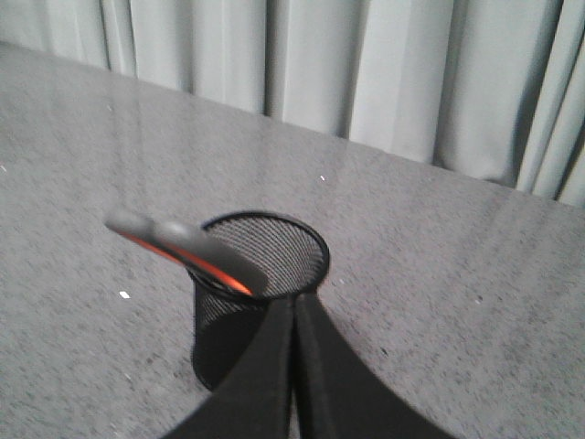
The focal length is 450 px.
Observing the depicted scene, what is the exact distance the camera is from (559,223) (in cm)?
54.2

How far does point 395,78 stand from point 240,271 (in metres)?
0.505

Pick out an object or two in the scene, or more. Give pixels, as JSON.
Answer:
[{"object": "bucket", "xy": [260, 294]}]

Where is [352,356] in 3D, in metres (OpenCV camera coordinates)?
(0.010, 0.027, 0.083)

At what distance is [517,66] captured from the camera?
22.81 inches

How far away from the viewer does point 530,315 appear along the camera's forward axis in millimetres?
400

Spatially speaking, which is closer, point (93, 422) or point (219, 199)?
point (93, 422)

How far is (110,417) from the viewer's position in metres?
0.278

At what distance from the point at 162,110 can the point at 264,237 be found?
0.466 metres

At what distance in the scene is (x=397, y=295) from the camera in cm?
40.4

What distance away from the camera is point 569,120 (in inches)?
21.99

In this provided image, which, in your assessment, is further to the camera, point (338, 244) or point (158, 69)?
point (158, 69)

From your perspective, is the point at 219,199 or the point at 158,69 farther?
the point at 158,69

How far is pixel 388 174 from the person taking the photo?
608 millimetres

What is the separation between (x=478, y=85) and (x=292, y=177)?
0.291 meters

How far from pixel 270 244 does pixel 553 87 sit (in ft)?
1.436

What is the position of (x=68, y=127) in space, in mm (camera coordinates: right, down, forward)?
(-313, -113, 620)

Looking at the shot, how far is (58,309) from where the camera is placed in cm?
34.6
